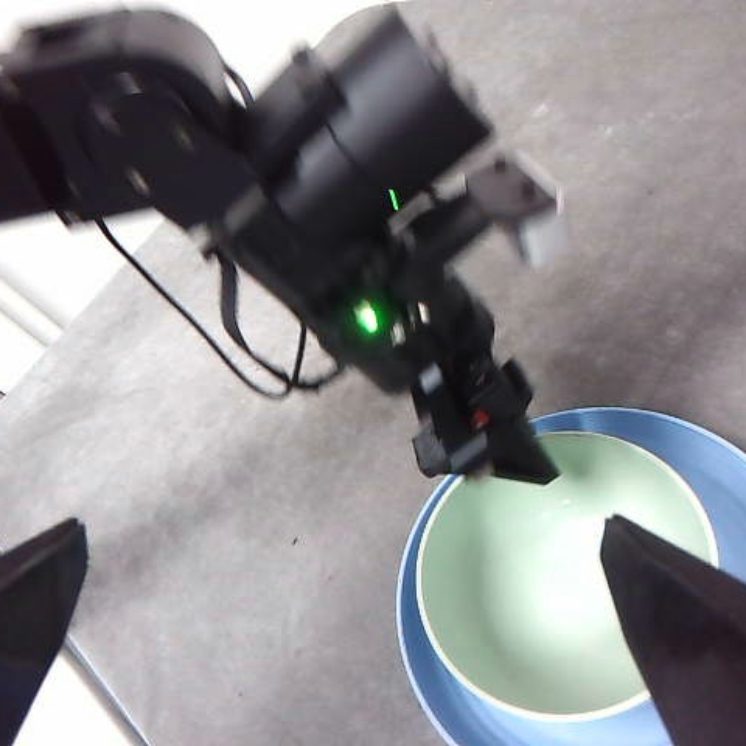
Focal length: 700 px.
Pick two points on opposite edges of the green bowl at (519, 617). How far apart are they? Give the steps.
True span: about 13.5 cm
Edges: (490, 701), (625, 441)
Apparent span = sqrt((625 - 490)^2 + (701 - 441)^2) = 293 px
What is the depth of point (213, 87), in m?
0.226
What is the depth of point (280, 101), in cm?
23.4
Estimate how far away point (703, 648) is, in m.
0.093
